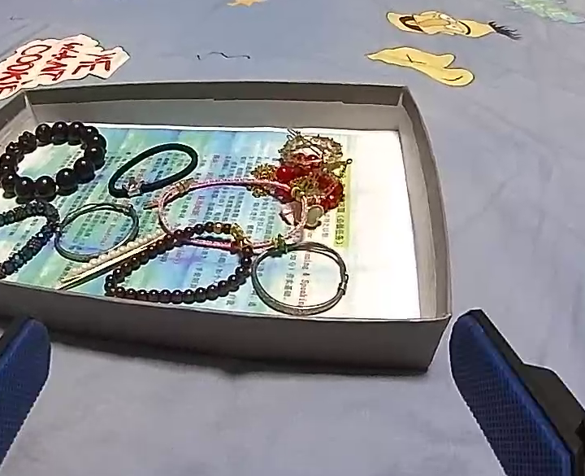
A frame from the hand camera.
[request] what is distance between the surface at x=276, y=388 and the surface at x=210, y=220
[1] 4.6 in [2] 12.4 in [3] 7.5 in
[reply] [1] 4.6 in
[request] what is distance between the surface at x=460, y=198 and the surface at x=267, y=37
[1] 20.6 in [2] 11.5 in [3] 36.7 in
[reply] [2] 11.5 in
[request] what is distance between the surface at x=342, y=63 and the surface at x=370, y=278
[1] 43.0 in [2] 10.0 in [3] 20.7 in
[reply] [2] 10.0 in
